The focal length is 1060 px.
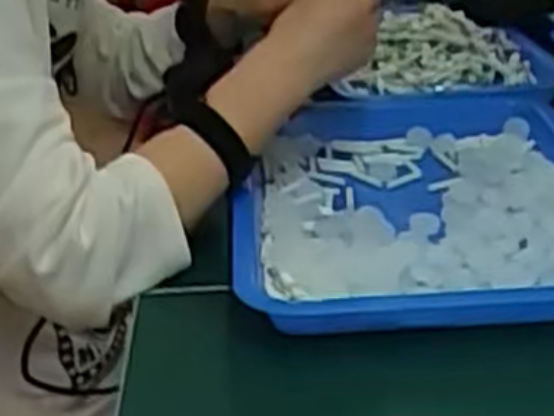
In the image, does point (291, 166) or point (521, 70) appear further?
point (521, 70)

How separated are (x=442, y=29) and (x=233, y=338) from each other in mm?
521

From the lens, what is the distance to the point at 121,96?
1.026 metres

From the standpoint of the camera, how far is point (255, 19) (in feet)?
2.930

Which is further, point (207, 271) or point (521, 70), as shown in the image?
point (521, 70)

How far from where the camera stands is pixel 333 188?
775 millimetres

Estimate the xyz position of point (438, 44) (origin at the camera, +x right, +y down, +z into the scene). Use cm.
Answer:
(15.9, -16.2, 103.5)

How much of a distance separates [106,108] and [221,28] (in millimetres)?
178

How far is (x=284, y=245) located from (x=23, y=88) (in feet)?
0.627

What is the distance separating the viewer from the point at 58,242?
63.8cm

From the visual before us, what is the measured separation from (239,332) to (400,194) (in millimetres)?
225

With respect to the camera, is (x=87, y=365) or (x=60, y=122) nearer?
(x=60, y=122)

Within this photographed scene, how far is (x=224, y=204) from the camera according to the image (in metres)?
0.709

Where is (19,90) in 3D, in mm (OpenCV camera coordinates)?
(-146, -67, 614)

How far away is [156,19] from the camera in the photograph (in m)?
0.957

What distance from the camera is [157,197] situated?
2.156ft

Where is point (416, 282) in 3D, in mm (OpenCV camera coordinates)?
(84, 45, 635)

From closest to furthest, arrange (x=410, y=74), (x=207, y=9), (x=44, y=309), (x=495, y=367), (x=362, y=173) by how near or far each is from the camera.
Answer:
(x=495, y=367) → (x=44, y=309) → (x=362, y=173) → (x=207, y=9) → (x=410, y=74)

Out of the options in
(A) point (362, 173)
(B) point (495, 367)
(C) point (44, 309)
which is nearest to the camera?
(B) point (495, 367)

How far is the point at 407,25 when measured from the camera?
1040 millimetres

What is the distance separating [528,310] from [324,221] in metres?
0.175

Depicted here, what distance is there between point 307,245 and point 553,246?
0.161m

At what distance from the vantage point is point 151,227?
65.7cm
